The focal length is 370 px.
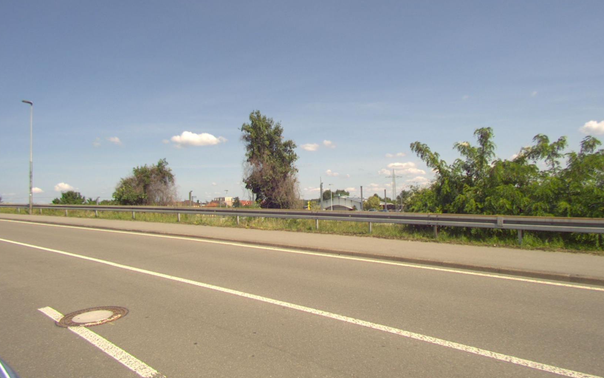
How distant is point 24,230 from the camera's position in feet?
54.4

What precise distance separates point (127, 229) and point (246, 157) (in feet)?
19.6

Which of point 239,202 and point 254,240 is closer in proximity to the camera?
point 254,240

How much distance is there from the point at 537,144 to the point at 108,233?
1477 centimetres

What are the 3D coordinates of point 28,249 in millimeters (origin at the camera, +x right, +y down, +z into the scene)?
(-7670, 1650, 10235)

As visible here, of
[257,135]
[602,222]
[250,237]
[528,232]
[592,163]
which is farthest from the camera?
[257,135]

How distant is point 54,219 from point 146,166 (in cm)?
642

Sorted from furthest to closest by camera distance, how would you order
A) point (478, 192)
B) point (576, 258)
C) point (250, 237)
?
1. point (250, 237)
2. point (478, 192)
3. point (576, 258)

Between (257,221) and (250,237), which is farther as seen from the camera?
(257,221)

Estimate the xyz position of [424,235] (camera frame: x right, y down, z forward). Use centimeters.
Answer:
(343, 127, 1043)

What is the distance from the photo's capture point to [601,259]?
275 inches

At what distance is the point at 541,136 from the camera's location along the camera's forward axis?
11308 millimetres

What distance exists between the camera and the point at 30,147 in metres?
26.5

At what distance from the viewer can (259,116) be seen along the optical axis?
1765 cm

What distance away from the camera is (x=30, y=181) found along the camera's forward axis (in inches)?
1040

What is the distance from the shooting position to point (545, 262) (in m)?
6.86

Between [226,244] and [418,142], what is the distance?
20.7 ft

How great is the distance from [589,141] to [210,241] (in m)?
10.2

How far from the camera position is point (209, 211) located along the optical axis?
15.9m

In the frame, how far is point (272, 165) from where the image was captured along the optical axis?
57.1 ft

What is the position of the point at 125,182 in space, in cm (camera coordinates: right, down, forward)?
(-1217, -43, 2524)

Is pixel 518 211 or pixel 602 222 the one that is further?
pixel 518 211

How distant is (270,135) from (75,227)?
1017cm
